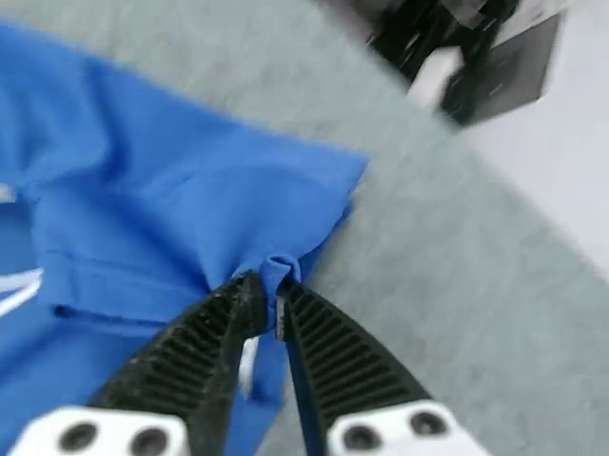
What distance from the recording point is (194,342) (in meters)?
0.098

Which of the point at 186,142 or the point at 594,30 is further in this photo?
the point at 594,30

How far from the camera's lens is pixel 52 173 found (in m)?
0.179

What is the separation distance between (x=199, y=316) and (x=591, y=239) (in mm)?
636

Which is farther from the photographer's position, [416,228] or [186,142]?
[416,228]

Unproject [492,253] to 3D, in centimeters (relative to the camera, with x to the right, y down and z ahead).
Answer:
(12.8, 2.1, 28.9)

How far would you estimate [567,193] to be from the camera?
2.129 ft

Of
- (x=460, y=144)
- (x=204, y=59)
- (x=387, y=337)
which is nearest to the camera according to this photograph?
(x=204, y=59)

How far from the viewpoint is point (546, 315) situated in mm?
306

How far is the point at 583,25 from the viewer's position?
0.832 metres

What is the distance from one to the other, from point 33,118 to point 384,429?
0.591ft

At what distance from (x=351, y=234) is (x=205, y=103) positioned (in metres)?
0.105

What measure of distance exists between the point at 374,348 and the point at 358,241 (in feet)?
0.489

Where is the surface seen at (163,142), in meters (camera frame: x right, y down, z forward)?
(-0.061, -0.035, 0.193)

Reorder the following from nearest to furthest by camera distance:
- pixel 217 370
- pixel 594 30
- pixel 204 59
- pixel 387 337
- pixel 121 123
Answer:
1. pixel 217 370
2. pixel 121 123
3. pixel 204 59
4. pixel 387 337
5. pixel 594 30

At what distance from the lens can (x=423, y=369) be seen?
0.257 m

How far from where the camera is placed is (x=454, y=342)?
268 millimetres

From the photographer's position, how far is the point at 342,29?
25.7 cm

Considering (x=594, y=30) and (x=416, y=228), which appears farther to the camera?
(x=594, y=30)

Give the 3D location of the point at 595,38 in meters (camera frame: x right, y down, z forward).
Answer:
(0.540, -0.336, 0.787)

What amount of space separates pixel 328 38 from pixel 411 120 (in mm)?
71

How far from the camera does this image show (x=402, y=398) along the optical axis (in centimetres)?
8.5

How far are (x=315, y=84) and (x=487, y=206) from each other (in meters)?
0.143
